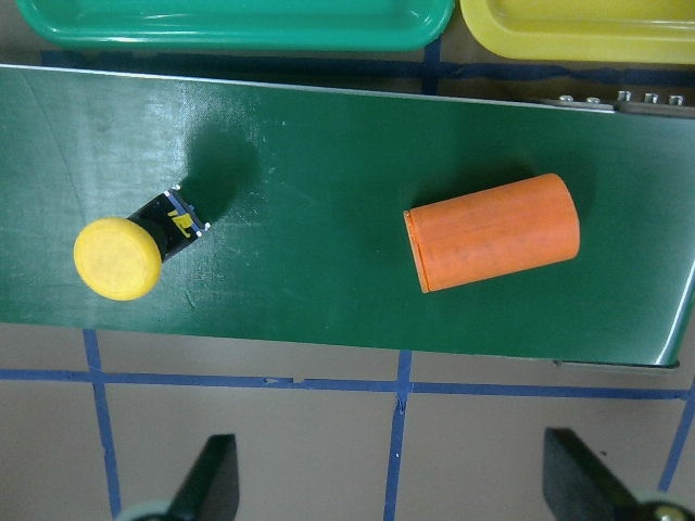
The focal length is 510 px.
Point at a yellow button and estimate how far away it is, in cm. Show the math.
Position in the image: (116, 254)
Edges: (85, 227), (149, 290)
Size in the image = sqrt((149 - 85)^2 + (290 - 227)^2) = 90 px
Real size: about 3.9 cm
Depth = focal length * real size / size in the image = 510 * 3.9 / 90 = 22.1 cm
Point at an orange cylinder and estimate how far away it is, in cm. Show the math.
Position in the image: (515, 227)
Edges: (413, 251), (576, 212)
Size in the image = sqrt((576 - 413)^2 + (251 - 212)^2) = 168 px
Real size: about 8.4 cm
Depth = focal length * real size / size in the image = 510 * 8.4 / 168 = 25.5 cm
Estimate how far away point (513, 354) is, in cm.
31.2
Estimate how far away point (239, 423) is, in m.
0.421
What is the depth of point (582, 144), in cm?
27.1
